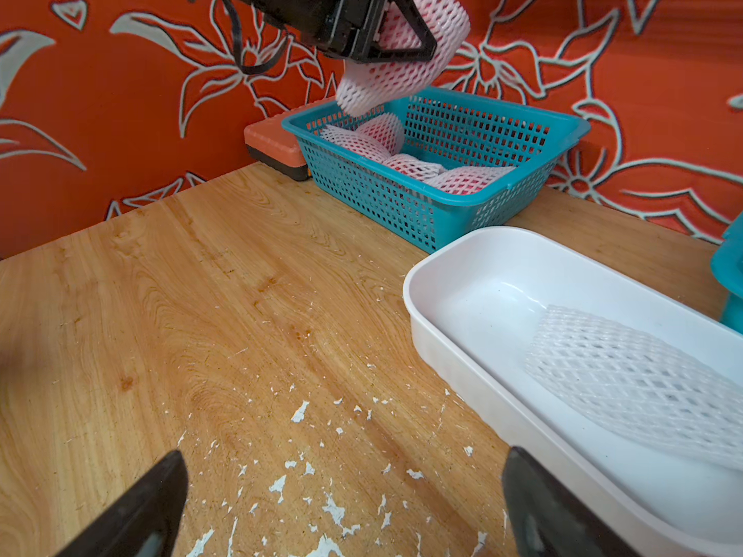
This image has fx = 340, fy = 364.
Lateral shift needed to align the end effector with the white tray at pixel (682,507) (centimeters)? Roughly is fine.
Right: 22 cm.

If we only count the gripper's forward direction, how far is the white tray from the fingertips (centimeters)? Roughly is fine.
Roughly 8 cm.

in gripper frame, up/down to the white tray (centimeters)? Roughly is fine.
Down: 14 cm.

